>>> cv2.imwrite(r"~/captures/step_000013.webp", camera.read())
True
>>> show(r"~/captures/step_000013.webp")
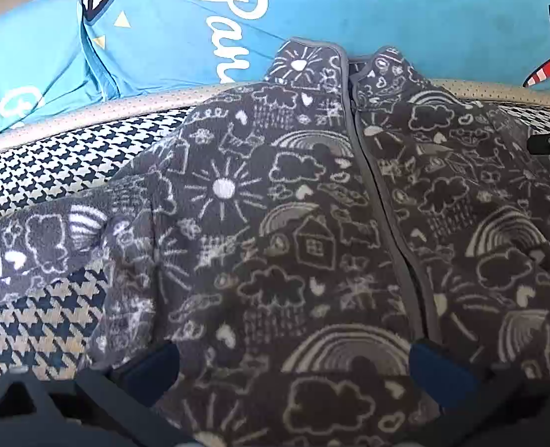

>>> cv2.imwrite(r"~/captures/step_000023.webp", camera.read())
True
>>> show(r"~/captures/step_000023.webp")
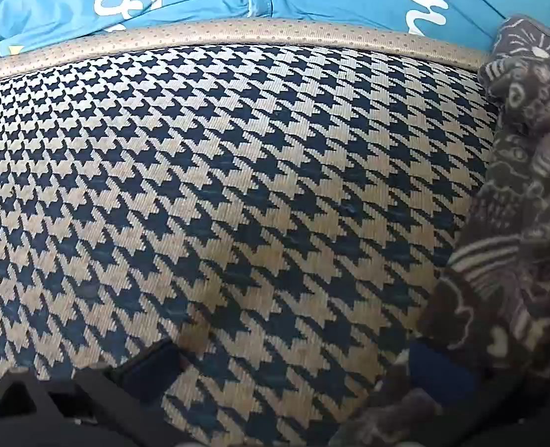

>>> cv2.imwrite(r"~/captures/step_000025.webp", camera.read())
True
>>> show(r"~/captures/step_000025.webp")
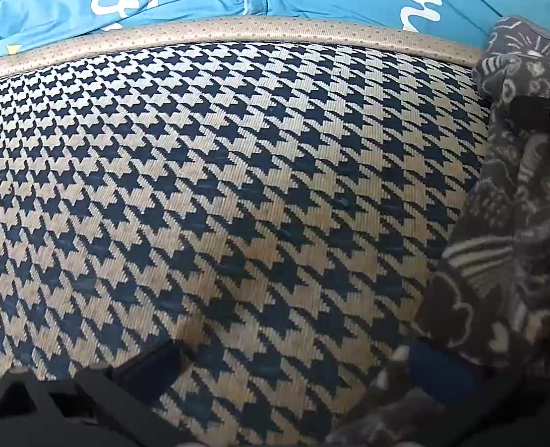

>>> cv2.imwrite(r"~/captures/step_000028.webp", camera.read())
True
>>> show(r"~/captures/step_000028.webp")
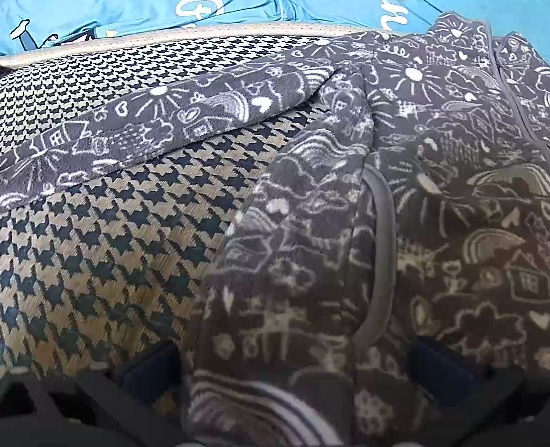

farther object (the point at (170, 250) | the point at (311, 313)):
The point at (170, 250)
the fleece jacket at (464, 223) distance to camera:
180 mm
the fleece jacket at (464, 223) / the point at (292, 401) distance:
132 mm
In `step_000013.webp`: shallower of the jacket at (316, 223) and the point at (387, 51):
The jacket at (316, 223)
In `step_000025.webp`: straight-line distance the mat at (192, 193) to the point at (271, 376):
105 mm
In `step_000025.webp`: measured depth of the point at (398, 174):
198 mm
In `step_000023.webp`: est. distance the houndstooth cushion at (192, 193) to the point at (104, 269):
62 mm
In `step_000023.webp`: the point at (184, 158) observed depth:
212 mm
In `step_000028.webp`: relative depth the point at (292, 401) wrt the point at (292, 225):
-67 mm
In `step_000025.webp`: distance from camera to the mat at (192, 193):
197 mm
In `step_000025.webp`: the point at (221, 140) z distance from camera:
217 mm
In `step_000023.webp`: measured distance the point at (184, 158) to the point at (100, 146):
66 mm
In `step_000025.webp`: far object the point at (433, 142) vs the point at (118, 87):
The point at (118, 87)
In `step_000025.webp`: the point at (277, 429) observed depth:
128 mm
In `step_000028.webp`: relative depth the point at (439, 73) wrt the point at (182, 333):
159 mm
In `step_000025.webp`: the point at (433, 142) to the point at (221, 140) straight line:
130 mm
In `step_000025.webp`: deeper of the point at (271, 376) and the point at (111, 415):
The point at (271, 376)
